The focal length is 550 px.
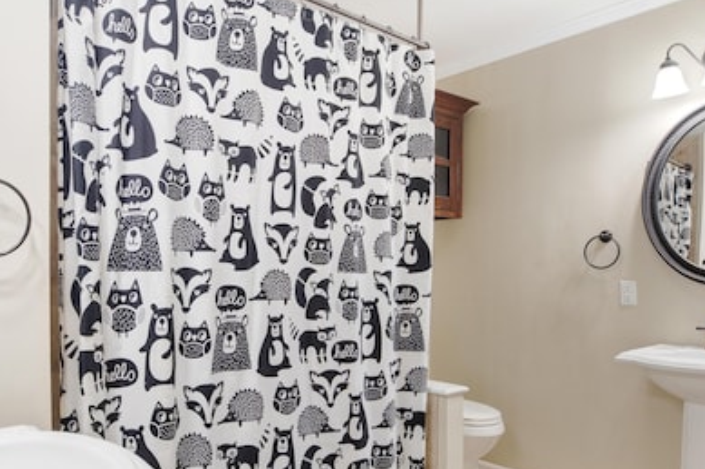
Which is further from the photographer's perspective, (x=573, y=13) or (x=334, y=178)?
(x=573, y=13)

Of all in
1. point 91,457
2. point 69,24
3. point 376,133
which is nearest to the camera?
point 91,457

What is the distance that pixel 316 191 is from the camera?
198cm

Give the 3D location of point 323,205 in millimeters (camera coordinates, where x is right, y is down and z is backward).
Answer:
(-112, -102, -1999)

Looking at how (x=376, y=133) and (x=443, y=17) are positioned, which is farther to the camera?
(x=443, y=17)

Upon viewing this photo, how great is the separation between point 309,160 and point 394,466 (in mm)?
1241

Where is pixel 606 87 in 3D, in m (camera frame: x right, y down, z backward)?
(1.23, -0.72, -2.92)

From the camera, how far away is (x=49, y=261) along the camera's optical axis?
1283 mm

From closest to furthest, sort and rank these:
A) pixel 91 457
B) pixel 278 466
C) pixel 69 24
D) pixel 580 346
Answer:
1. pixel 91 457
2. pixel 69 24
3. pixel 278 466
4. pixel 580 346

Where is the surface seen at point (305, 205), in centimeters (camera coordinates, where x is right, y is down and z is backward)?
(-17, -10, -194)

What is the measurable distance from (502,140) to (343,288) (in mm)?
1712

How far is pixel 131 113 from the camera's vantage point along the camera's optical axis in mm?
1531

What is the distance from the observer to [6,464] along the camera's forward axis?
3.11 feet

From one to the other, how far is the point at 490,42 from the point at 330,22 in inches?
60.8

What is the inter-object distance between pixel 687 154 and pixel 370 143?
1.50 m

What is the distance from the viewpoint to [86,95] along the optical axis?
1.44 meters

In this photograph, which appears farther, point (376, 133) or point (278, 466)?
point (376, 133)

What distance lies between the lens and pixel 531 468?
10.1ft

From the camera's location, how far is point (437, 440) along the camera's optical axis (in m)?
2.33

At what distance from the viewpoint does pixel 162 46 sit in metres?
1.60

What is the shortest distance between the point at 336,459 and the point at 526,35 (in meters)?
2.46

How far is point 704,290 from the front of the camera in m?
2.61

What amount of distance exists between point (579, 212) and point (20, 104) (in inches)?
104
